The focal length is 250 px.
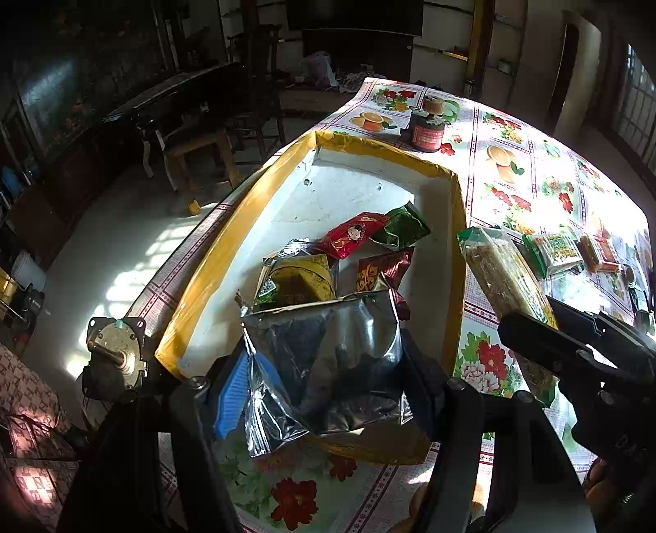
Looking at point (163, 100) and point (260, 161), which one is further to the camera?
point (260, 161)

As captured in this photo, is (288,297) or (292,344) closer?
(292,344)

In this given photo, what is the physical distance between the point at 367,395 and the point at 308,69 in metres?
2.550

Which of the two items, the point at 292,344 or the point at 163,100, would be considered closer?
the point at 292,344

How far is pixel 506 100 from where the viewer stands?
1.311 metres

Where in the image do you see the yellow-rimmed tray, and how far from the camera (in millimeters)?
(229, 246), 195 millimeters

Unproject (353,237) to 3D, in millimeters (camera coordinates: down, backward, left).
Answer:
(-28, -209, -23)

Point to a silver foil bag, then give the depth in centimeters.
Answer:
[328,360], 9.4 centimeters

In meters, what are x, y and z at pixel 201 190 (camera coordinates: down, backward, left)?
(-0.520, -1.449, 0.811)

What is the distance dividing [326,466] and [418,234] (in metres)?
0.200

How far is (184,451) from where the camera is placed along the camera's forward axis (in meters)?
0.045

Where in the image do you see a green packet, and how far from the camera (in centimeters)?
(403, 225), 21.0 centimeters

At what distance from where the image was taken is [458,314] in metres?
0.160

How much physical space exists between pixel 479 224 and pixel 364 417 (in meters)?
0.259

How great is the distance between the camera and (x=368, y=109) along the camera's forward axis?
0.428 meters

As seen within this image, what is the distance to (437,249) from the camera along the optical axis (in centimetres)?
23.0

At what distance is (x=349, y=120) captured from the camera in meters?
0.391

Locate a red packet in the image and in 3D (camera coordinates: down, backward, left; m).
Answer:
[352,236], at (-0.028, -0.209, -0.022)

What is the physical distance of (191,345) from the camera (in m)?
0.168

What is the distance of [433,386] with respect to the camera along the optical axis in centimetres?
7.3
